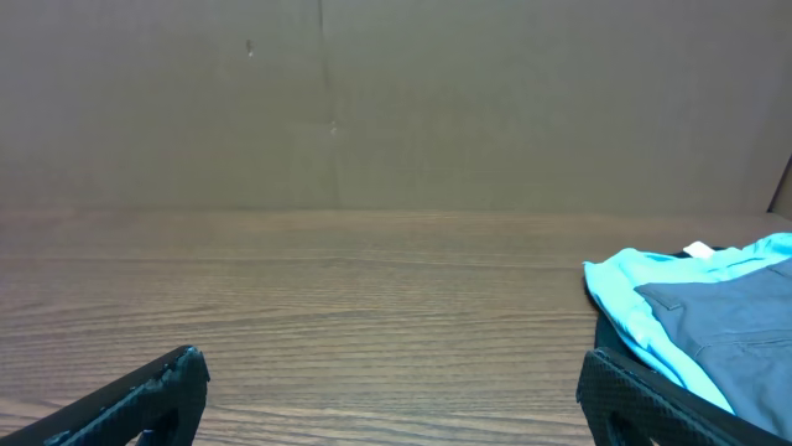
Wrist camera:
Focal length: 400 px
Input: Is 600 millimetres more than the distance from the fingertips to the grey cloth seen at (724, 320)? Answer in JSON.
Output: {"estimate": true}
